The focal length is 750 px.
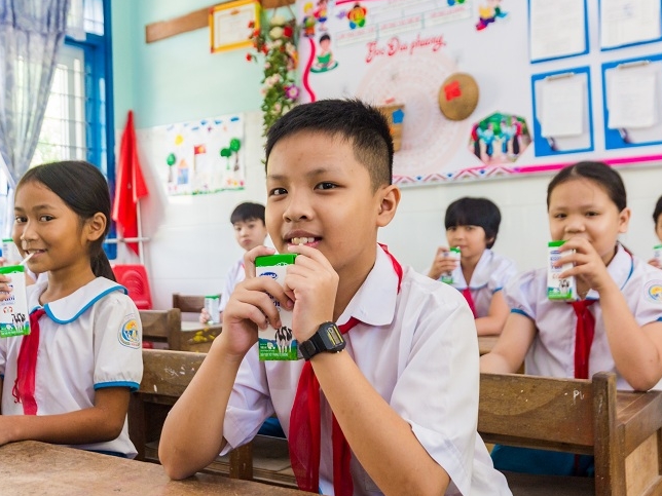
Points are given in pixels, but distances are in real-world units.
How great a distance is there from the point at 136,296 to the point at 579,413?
4082mm

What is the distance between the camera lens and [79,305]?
1.61 meters

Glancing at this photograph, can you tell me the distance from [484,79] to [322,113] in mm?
2871

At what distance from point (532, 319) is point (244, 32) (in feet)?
11.1

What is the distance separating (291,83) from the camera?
4517 millimetres

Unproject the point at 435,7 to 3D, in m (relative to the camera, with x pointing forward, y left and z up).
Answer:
(3.99, -0.55, 1.28)

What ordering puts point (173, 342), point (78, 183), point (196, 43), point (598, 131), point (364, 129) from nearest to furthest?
point (364, 129) < point (78, 183) < point (173, 342) < point (598, 131) < point (196, 43)

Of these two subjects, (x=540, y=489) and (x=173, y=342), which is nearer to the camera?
(x=540, y=489)

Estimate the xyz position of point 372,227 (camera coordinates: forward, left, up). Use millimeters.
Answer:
(1173, -64, 32)

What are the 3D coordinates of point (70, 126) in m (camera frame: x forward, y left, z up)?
(5.26, 1.86, 0.86)

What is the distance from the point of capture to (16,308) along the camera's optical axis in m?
1.43

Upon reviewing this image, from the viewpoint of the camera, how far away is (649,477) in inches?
59.2

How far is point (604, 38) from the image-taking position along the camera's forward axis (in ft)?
11.5

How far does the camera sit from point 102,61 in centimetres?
534

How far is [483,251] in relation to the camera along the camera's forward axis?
3.53 m

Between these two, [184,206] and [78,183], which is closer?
[78,183]

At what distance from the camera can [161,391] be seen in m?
1.72

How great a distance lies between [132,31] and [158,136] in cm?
86

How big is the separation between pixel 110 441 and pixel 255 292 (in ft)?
2.54

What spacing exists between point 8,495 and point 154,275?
4.45 meters

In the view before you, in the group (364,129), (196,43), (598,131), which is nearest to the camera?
(364,129)

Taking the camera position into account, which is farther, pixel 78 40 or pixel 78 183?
pixel 78 40

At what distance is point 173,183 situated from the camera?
17.0ft
